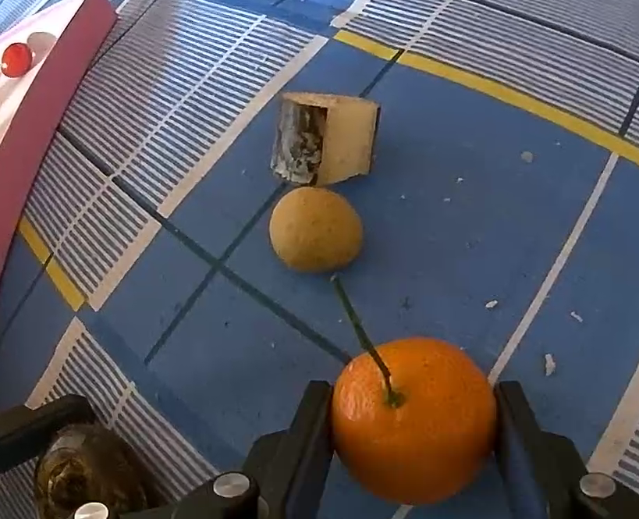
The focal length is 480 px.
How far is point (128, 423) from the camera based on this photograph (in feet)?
0.489

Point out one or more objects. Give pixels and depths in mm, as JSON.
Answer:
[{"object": "stemmed orange", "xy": [416, 431], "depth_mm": 94}]

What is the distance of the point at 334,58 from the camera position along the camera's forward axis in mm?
192

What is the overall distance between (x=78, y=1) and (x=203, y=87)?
14.6cm

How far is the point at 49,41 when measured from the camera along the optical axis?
0.284 meters

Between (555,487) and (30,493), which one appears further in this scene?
(30,493)

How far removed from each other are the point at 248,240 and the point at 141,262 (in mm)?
46

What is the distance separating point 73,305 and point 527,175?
0.582ft

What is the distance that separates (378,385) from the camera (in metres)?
0.101

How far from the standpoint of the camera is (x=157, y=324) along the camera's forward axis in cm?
16.2

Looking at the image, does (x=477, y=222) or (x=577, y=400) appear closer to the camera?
(x=577, y=400)

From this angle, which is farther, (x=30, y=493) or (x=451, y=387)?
(x=30, y=493)

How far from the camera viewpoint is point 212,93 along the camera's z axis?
0.205m

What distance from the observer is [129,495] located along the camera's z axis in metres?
0.123

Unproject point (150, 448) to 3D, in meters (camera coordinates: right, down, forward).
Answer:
(-0.058, 0.061, 0.143)

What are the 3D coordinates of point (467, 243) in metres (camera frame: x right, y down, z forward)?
(0.045, -0.005, 0.142)

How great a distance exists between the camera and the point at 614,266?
124mm

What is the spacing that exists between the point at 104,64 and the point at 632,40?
0.894 feet
